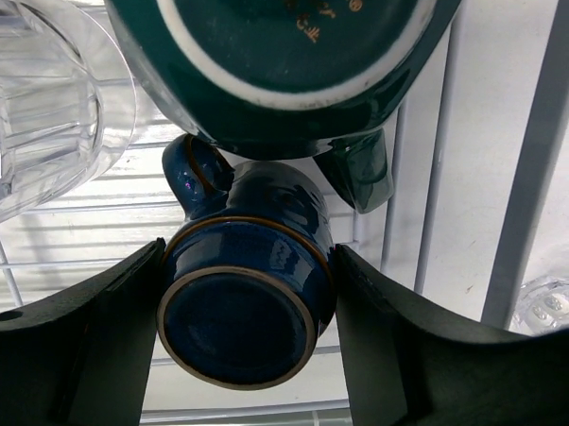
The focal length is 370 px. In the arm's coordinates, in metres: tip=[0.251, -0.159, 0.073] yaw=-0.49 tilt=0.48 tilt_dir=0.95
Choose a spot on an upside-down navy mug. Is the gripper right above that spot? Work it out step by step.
Upside-down navy mug: at (243, 291)
Going straight down, the gripper lands at: (250, 251)
Offset right in the picture ≈ -0.002 m
Offset up in the picture ≈ 0.012 m (measured parallel to the ground, though from here the point appears below the landing spot)
Picture right, in the arm's axes = (cos(yaw), sin(yaw)) = (cos(-0.49), sin(-0.49)) = (0.882, -0.471)
Picture up, in the arm's axes = (-sin(yaw), cos(yaw)) = (0.471, 0.882)
Move = offset right × picture right + offset up × picture up = -0.002 × (0.882, -0.471) + 0.012 × (0.471, 0.882) = (0.004, 0.012) m
Target = tip + move = (0.251, -0.159) + (0.004, 0.012) = (0.255, -0.147) m
Distance to move = √(0.004² + 0.012²) = 0.013 m
Lined up (within 0.02 m)? 0.013 < 0.02, so yes
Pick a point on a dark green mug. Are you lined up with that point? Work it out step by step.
Dark green mug: at (285, 63)
Going straight down, the gripper lands at: (250, 251)
Offset right in the picture ≈ 0.005 m
Offset up in the picture ≈ 0.073 m
Picture right, in the arm's axes = (cos(yaw), sin(yaw)) = (cos(-0.49), sin(-0.49)) = (0.882, -0.471)
Picture up, in the arm's axes = (-sin(yaw), cos(yaw)) = (0.471, 0.882)
Move = offset right × picture right + offset up × picture up = 0.005 × (0.882, -0.471) + 0.073 × (0.471, 0.882) = (0.039, 0.062) m
Target = tip + move = (0.251, -0.159) + (0.039, 0.062) = (0.290, -0.097) m
Distance to move = √(0.039² + 0.062²) = 0.073 m
Lined up (within 0.02 m)? 0.073 ≥ 0.02, so no
